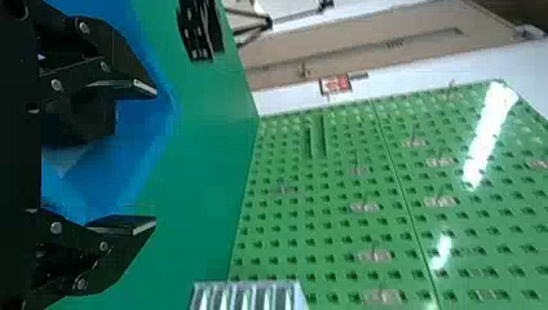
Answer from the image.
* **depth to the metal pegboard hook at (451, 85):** 112cm
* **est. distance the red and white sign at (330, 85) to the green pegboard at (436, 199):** 97cm
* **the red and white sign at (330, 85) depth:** 157cm
